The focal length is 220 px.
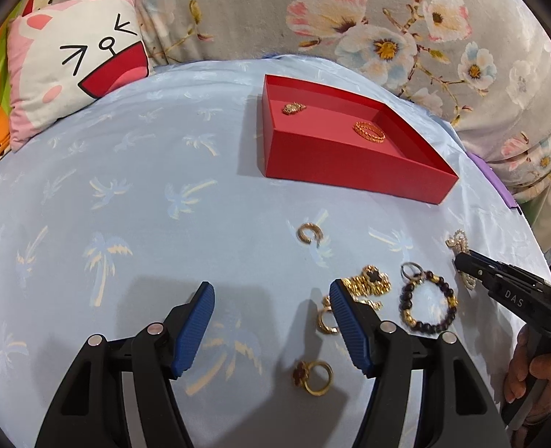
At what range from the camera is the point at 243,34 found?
1.293 ft

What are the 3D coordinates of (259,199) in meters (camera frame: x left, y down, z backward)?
(0.013, -0.020, -0.184)

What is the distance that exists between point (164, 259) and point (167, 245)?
1.1cm

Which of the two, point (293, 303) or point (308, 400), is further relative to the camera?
point (293, 303)

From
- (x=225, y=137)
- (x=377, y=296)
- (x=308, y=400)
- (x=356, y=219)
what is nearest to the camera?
(x=308, y=400)

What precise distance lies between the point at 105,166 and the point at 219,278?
6.92 inches

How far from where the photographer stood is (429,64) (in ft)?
1.26

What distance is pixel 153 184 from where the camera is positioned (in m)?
0.17

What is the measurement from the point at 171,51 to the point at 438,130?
73.3 centimetres

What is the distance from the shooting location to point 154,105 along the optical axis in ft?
0.94

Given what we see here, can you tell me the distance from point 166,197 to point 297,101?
30.8 centimetres

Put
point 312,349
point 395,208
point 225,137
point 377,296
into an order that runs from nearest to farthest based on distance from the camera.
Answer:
1. point 312,349
2. point 377,296
3. point 395,208
4. point 225,137

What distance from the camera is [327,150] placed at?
183mm

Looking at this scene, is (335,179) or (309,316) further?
(335,179)

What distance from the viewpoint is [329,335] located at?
11.9 centimetres

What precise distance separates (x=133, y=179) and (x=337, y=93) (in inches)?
14.28

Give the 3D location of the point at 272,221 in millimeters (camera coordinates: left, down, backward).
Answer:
(2, -2, -171)

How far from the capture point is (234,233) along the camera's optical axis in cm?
15.7

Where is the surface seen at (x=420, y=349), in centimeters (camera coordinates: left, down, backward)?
(-5.6, 4.8, -6.2)

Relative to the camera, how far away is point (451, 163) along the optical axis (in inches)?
14.93

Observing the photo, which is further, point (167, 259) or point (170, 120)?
point (170, 120)

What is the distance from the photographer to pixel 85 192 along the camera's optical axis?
0.15 m

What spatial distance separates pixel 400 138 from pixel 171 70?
20.19 inches
